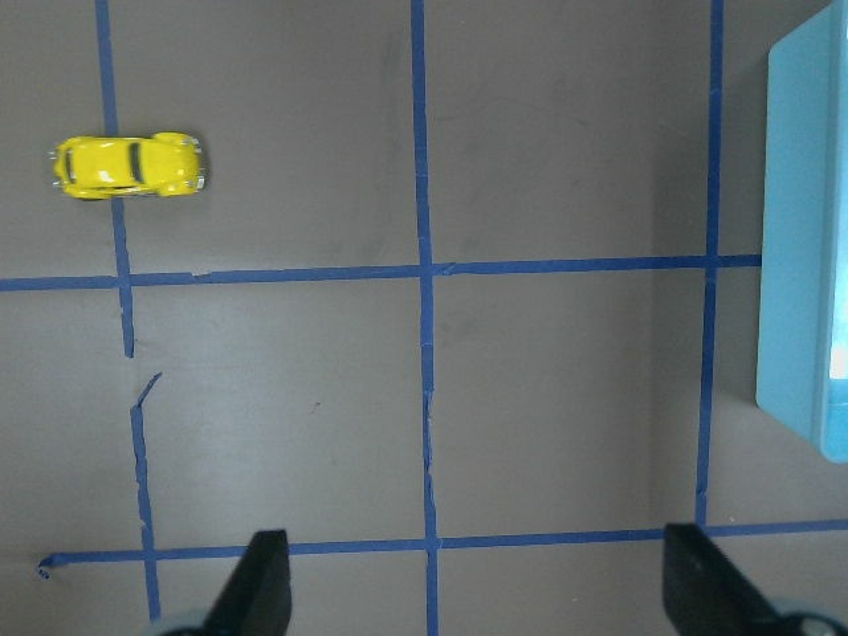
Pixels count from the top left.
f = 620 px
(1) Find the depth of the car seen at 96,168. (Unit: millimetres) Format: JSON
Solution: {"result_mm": 467}
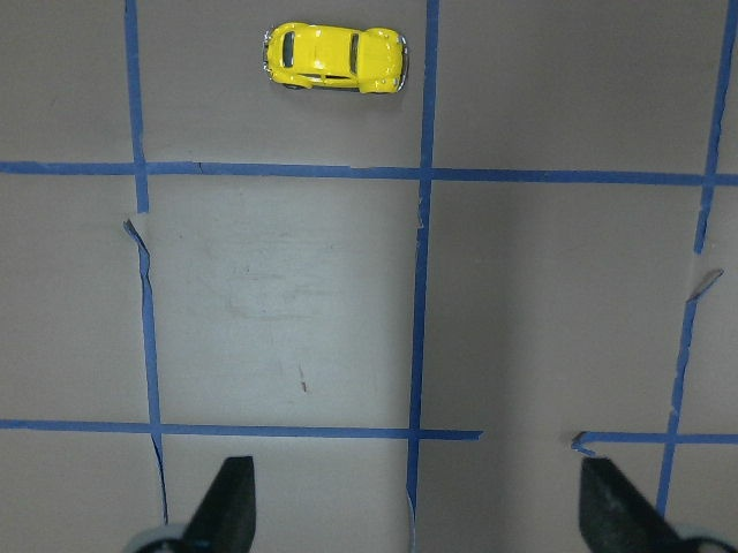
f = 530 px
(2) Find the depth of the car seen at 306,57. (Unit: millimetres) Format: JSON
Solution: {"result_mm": 406}
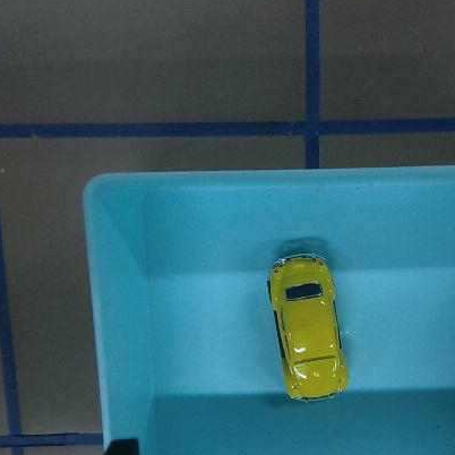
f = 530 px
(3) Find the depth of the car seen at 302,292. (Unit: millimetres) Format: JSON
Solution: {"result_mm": 369}
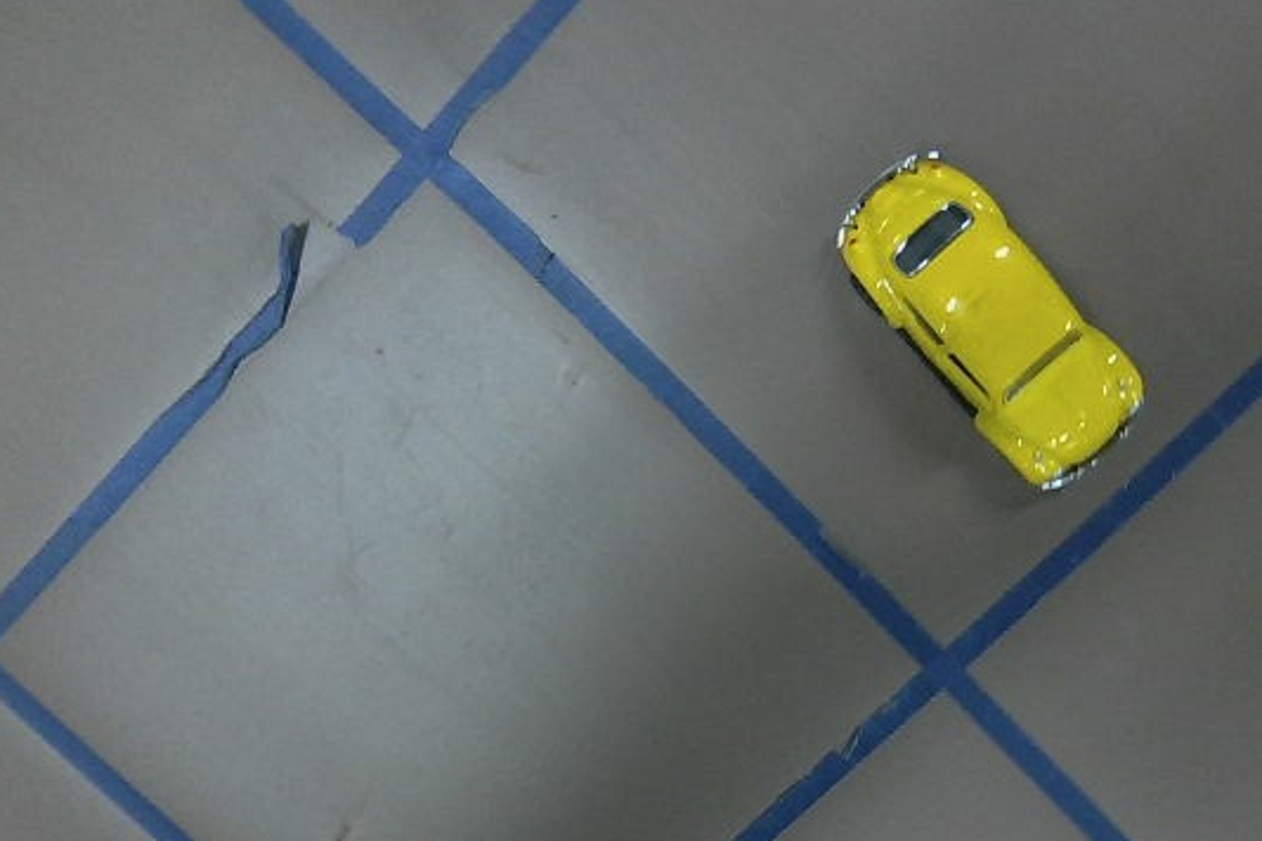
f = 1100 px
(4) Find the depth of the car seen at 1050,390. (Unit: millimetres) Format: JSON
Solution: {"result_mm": 333}
